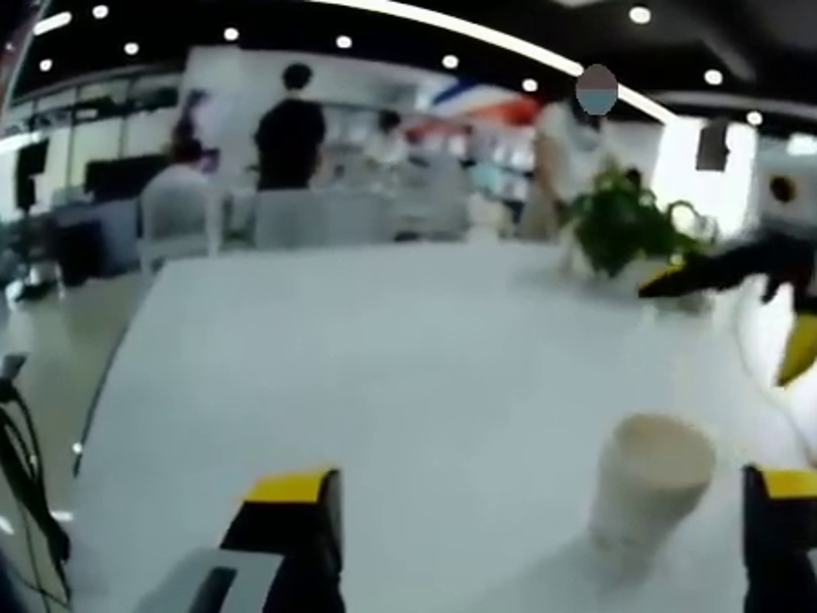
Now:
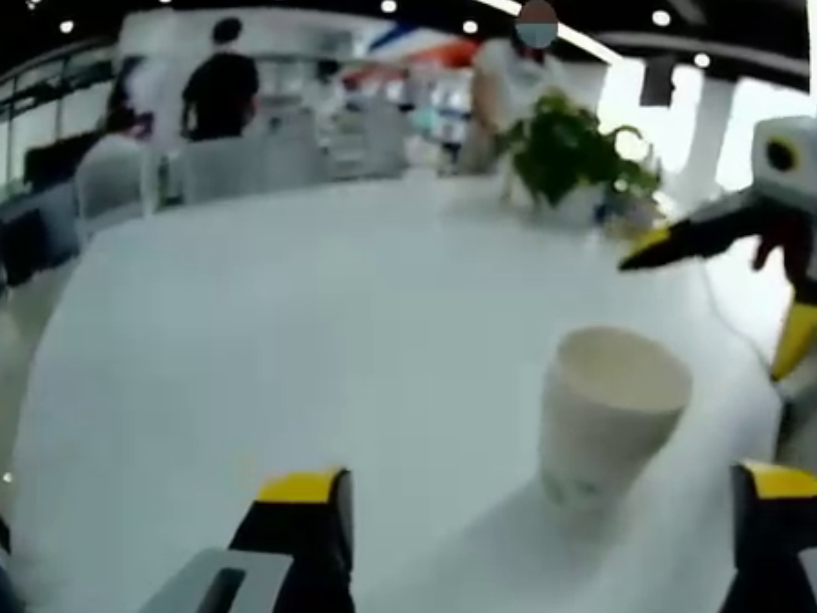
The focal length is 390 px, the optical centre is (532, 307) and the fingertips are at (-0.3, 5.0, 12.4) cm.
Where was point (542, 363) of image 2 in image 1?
[598, 440]
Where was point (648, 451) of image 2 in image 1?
[679, 513]
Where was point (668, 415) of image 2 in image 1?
[695, 486]
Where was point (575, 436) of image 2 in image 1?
[621, 499]
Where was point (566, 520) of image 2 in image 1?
[610, 568]
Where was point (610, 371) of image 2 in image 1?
[652, 451]
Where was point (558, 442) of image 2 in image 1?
[609, 504]
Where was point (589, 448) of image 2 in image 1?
[632, 508]
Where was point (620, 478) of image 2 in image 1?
[656, 534]
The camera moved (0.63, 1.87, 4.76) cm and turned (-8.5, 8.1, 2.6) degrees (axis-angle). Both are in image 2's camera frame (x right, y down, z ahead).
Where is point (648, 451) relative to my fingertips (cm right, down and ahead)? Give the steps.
In image 1: (679, 513)
Lens distortion: too large to triangulate
Estimated depth ≈ 17.4 cm
Right of the camera ≈ 5.6 cm
Down from the camera ≈ 7.0 cm
From the fingertips = (right, down, depth) − fingertips = (5.6, 7.0, 17.4) − (-0.3, 5.0, 12.4) = (5.9, 2.0, 5.0) cm
Between the fingers? no
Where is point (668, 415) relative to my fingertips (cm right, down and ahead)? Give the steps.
In image 1: (695, 486)
Lens distortion: too large to triangulate
Estimated depth ≈ 16.2 cm
Right of the camera ≈ 6.1 cm
Down from the camera ≈ 4.8 cm
From the fingertips = (right, down, depth) − fingertips = (6.1, 4.8, 16.2) − (-0.3, 5.0, 12.4) = (6.4, -0.2, 3.8) cm
Between the fingers? no
